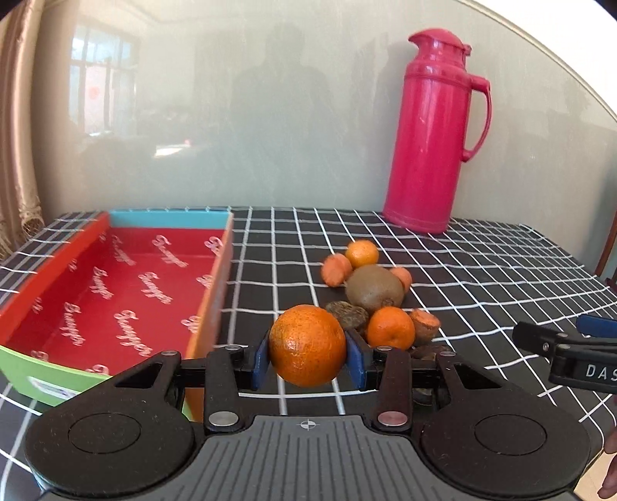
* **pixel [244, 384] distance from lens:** 9 centimeters
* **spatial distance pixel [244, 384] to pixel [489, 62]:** 76 centimeters
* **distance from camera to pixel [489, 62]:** 44 centimeters
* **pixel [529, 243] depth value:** 52 centimeters
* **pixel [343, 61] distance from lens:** 44 centimeters
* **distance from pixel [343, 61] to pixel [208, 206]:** 39 centimeters
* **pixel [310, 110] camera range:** 48 centimeters
